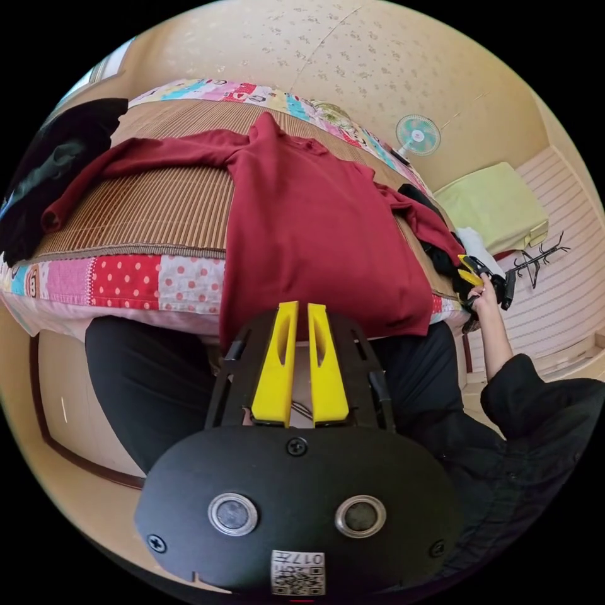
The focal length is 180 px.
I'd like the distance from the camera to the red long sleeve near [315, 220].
26.2 cm
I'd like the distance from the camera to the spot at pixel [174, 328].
19.8 cm
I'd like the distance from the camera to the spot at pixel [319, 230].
25.8 cm
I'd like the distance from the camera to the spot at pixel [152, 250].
14.9 cm
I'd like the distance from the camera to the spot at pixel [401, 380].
37.5 cm
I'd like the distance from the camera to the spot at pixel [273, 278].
21.1 cm
